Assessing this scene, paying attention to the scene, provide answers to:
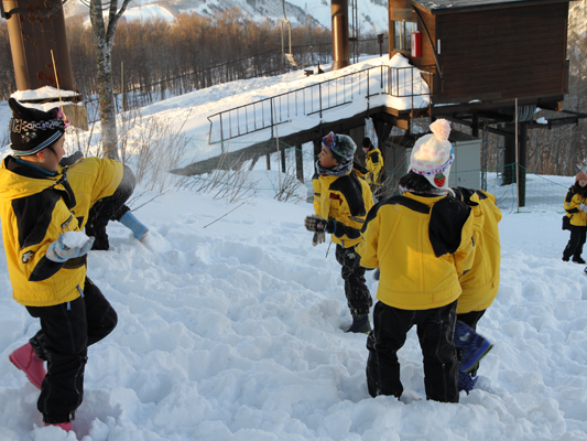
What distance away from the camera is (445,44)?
15061mm

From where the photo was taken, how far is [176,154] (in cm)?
895

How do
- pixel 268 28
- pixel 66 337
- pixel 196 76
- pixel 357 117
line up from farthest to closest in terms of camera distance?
pixel 268 28 → pixel 196 76 → pixel 357 117 → pixel 66 337

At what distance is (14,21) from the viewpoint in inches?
313

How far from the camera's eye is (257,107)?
16.9 meters

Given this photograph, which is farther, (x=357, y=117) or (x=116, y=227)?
(x=357, y=117)

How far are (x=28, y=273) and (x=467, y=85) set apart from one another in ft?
50.6

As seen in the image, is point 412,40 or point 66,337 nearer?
point 66,337

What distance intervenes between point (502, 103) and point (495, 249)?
47.8ft

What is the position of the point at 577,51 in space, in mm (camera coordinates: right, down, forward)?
(26805, -15953, 46988)

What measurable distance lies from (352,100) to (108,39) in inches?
384

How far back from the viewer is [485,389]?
116 inches

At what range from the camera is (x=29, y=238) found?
2.01 metres

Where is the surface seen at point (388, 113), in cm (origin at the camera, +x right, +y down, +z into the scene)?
(302, -343, 1580)

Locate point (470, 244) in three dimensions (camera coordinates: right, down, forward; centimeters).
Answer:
(89, 12, 249)

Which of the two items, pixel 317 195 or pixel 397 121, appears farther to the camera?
pixel 397 121

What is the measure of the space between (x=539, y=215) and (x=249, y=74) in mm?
31627

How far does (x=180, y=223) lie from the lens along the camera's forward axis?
18.7 feet

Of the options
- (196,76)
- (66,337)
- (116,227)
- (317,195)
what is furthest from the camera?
(196,76)

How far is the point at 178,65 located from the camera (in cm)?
4074

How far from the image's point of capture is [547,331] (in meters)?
3.89

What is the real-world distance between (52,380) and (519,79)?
16.4 metres

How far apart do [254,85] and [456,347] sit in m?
21.2
